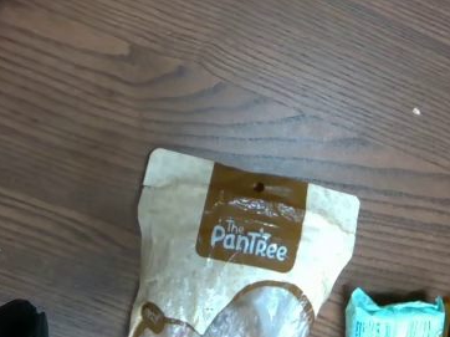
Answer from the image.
**Question:** To make the packet at 395,332's bounding box enclose the Pantree pouch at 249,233 as well, do you extend it on the left or right side?
A: right
B: left
**Answer:** B: left

**Question:** In the camera image, which way does the gripper travel when it goes straight from the packet at 395,332 over to the Pantree pouch: left or right?
A: right
B: left
**Answer:** B: left

